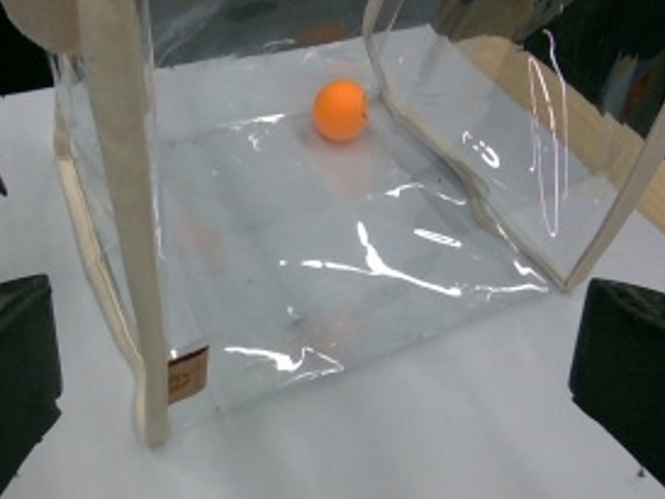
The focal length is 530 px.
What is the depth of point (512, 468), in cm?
23.7
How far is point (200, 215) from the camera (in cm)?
32.0
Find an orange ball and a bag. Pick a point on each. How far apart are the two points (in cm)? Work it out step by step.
Orange ball: at (339, 103), depth ~ 34.5 cm
Bag: at (291, 251), depth ~ 30.6 cm
Difference across the image ~ 10.4 cm
Depth difference = 34.5 - 30.6 = 3.9 cm
Total distance = sqrt(difference across the image**2 + depth difference**2) = sqrt(10.4**2 + 3.9**2) = 11.1 cm
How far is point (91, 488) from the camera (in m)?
0.221
